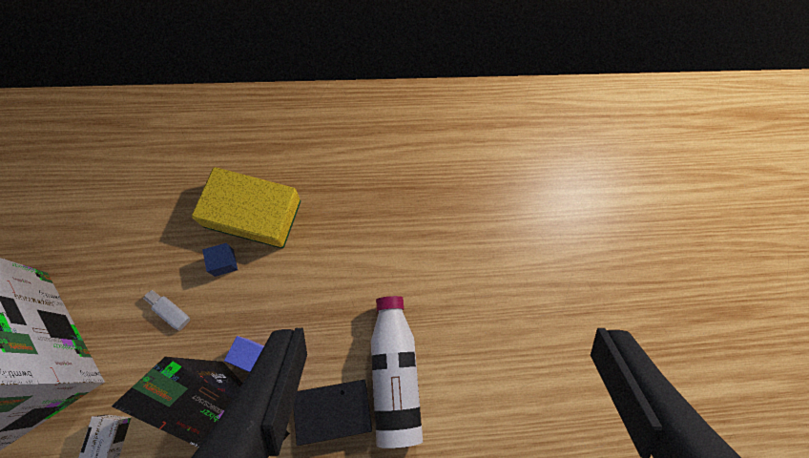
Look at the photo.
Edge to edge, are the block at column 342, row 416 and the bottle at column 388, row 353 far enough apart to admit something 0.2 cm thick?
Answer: Yes.
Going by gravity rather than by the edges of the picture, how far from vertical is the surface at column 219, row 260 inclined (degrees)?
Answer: Approximately 90 degrees.
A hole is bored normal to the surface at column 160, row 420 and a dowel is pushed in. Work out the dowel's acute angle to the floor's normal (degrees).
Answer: Approximately 53 degrees.
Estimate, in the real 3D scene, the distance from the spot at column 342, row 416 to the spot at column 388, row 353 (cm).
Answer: Approximately 7.9 cm.
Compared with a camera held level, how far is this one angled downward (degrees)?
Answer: Approximately 71 degrees.
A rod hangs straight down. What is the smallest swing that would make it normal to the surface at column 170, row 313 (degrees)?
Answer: Approximately 1 degree.
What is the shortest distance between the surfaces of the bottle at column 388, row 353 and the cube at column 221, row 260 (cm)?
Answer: Approximately 16.3 cm.
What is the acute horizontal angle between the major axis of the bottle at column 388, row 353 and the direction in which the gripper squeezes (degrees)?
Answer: Approximately 85 degrees.
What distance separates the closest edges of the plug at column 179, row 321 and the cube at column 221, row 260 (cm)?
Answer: Approximately 4.9 cm.
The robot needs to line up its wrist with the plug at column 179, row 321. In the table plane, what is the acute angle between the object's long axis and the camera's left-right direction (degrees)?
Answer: Approximately 37 degrees.
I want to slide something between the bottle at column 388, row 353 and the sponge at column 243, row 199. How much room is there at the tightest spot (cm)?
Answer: Approximately 12.6 cm.
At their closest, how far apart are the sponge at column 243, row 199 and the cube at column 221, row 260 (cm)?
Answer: Approximately 1.5 cm.
